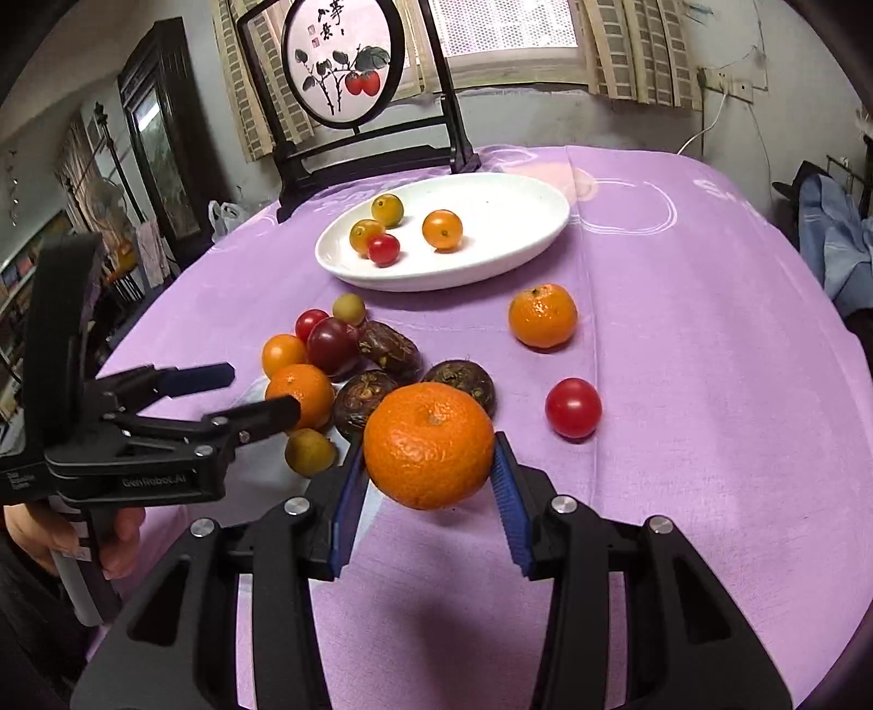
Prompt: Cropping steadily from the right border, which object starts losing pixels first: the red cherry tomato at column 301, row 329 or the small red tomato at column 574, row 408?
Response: the small red tomato

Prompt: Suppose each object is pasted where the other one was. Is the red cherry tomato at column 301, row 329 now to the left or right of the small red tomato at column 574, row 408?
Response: right

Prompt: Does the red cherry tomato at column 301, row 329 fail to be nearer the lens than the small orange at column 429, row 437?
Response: yes

